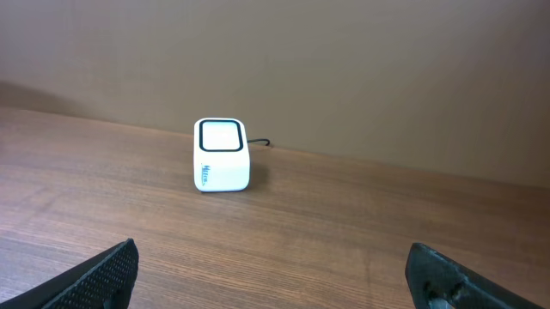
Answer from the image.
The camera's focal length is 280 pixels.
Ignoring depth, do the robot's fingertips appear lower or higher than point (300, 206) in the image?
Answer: Lower.
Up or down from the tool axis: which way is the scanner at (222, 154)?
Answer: Down.
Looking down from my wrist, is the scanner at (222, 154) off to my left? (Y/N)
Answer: Y.
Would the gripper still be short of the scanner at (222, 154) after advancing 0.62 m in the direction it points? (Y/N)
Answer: N.
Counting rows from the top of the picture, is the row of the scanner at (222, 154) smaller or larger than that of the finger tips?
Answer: Smaller.
